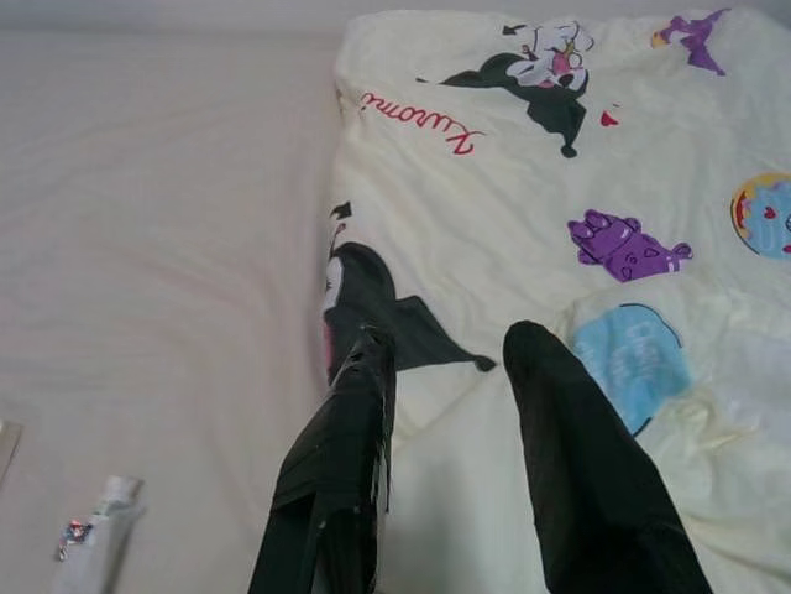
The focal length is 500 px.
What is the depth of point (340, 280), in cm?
27.1
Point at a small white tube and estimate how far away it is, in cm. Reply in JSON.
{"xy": [99, 537], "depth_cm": 21.3}
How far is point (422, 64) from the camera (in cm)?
40.9
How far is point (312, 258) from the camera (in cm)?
31.3
